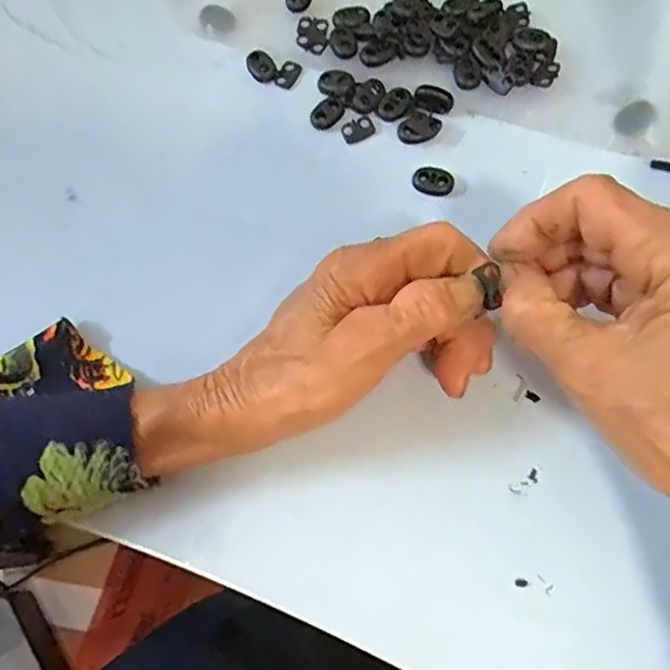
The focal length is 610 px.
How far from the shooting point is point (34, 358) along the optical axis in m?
0.31

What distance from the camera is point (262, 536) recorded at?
28.2cm

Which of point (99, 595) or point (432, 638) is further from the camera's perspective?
point (99, 595)

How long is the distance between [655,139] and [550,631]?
24.5cm

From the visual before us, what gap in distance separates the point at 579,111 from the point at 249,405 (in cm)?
23.8

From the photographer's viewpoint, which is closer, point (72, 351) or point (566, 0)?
point (72, 351)

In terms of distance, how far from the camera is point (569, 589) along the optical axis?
0.26 m

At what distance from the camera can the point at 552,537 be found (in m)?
0.27

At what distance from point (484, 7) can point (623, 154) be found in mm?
118

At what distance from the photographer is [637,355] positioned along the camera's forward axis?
7.49 inches

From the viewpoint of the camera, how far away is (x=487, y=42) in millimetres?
336

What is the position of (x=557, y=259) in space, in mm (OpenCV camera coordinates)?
(87, -30, 236)

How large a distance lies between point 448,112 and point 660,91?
11.1cm

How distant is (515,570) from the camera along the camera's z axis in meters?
0.26

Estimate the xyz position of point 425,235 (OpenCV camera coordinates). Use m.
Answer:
(0.036, -0.040, 0.243)

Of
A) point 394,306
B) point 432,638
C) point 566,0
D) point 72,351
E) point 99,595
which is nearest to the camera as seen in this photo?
point 394,306

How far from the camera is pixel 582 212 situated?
20.6 centimetres

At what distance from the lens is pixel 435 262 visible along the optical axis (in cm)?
24.6

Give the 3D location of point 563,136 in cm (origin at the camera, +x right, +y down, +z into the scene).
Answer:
(12.3, -10.7, 32.5)

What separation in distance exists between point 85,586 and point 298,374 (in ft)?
1.92

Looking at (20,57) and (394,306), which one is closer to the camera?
(394,306)

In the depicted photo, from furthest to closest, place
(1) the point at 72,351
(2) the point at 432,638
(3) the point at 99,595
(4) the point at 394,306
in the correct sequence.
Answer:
(3) the point at 99,595 > (1) the point at 72,351 > (2) the point at 432,638 > (4) the point at 394,306

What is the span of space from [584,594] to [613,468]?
5.6cm
